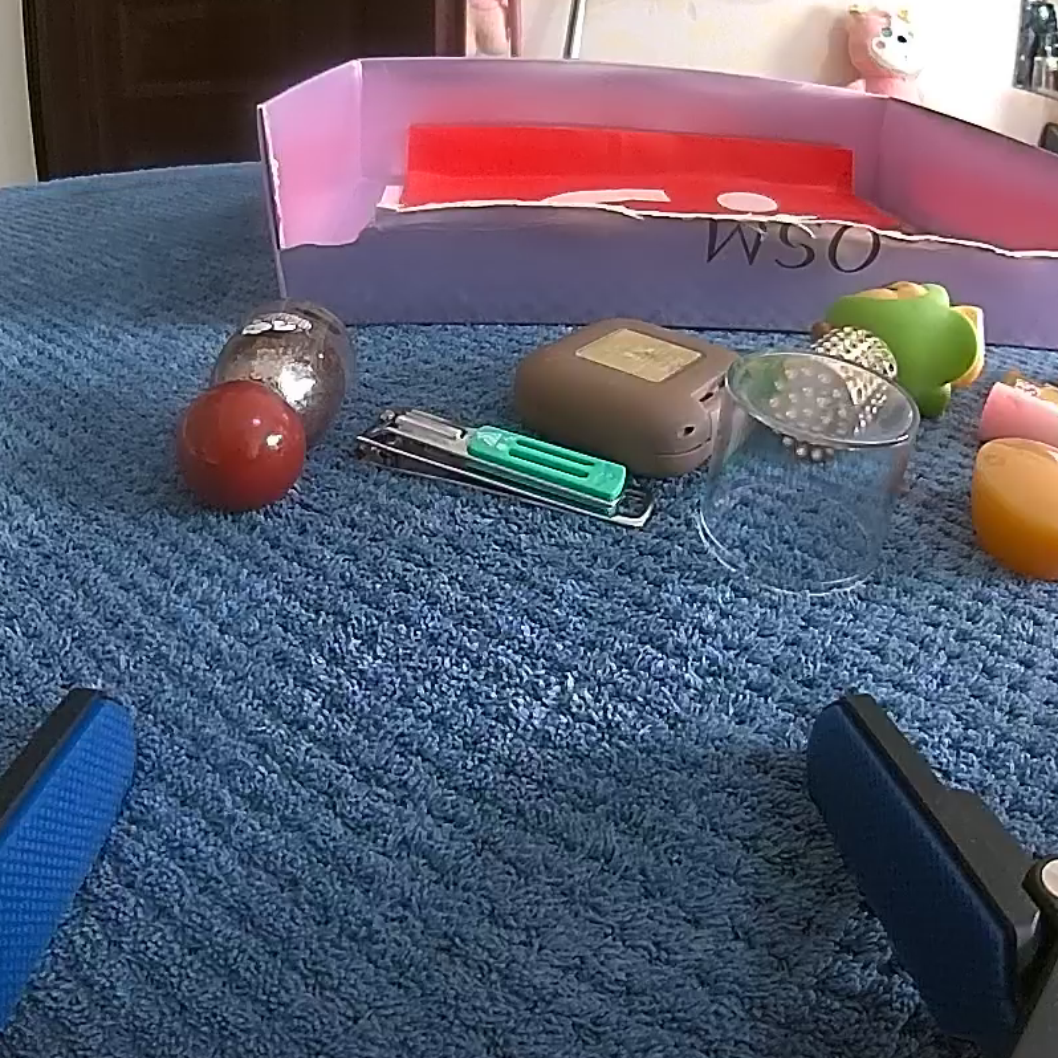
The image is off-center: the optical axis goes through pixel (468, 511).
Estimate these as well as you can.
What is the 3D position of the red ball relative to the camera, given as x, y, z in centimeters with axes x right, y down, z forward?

-4.3, -0.5, 15.4

